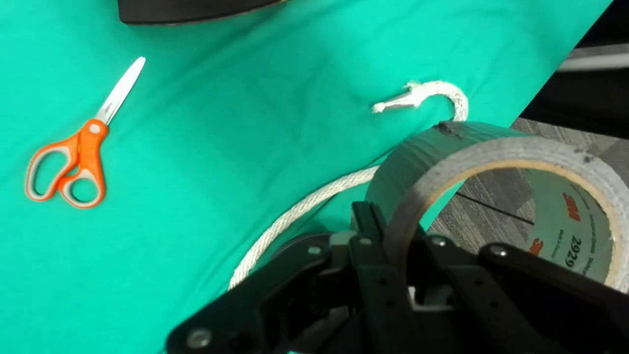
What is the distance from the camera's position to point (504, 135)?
12.3 centimetres

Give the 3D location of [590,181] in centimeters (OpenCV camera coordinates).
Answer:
(9.4, 0.1, 12.3)

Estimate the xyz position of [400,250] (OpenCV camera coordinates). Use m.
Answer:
(0.032, 0.026, 0.134)

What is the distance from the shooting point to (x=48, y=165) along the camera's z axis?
1.359ft

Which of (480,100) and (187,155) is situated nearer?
(187,155)

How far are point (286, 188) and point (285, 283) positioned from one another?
380 mm

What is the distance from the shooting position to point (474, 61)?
0.52 meters

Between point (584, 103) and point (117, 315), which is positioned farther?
point (584, 103)

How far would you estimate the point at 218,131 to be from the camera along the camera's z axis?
44.9cm

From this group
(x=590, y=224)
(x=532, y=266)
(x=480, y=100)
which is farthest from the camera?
(x=480, y=100)

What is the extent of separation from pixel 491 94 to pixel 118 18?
50.2 centimetres

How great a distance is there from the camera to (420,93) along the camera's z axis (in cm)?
48.4

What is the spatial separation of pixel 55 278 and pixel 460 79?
23.30 inches

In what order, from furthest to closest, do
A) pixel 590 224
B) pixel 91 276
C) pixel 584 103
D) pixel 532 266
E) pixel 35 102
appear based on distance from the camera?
1. pixel 584 103
2. pixel 91 276
3. pixel 35 102
4. pixel 590 224
5. pixel 532 266

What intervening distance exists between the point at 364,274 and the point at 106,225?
0.43 metres

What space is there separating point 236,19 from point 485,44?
348 mm

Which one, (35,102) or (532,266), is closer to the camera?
(532,266)

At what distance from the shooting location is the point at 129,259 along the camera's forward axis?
454mm

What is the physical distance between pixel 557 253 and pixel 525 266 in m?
0.07

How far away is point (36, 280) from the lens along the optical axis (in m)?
0.44

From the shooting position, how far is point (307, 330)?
0.12 m

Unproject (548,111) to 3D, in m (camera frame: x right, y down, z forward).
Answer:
(0.491, -0.142, 0.759)

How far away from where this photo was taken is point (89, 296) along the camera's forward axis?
45.3cm
